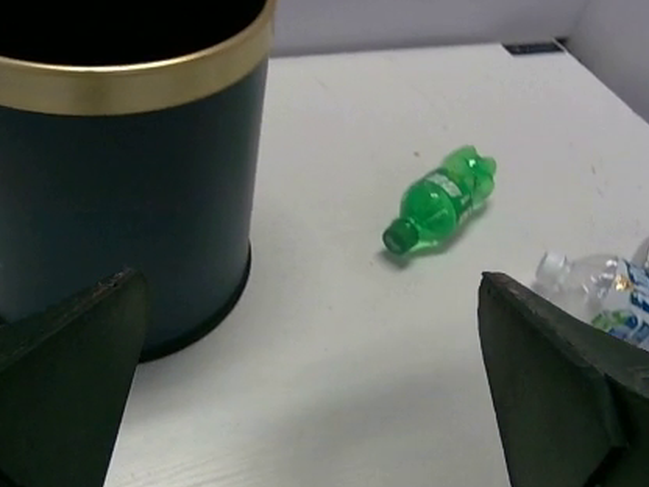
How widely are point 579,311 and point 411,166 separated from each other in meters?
0.247

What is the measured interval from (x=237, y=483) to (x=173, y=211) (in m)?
0.199

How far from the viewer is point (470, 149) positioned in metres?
0.655

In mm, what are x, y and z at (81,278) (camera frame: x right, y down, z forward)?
(-159, 23, 405)

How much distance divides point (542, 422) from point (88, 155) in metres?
0.290

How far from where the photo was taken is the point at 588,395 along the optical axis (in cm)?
8.4

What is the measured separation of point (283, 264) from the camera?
578mm

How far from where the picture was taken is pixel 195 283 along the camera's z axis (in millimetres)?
460

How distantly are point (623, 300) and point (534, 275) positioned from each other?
99 millimetres

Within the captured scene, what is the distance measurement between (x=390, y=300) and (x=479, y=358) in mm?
94

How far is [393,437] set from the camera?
482 mm

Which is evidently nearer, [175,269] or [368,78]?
[175,269]

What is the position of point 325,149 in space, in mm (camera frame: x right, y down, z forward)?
(1, -108, 700)

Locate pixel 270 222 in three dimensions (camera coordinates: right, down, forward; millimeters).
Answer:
(-53, -21, 610)

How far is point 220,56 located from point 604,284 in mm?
404

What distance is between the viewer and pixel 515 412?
11.9 centimetres

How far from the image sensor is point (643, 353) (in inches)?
3.62

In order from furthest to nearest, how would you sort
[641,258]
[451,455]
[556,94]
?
[556,94] > [641,258] > [451,455]

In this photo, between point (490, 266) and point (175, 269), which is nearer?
point (175, 269)

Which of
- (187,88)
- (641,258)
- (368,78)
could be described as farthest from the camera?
(368,78)

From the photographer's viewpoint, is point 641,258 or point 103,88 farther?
point 641,258

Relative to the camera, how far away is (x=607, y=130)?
83.3 cm

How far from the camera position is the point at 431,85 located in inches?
32.68
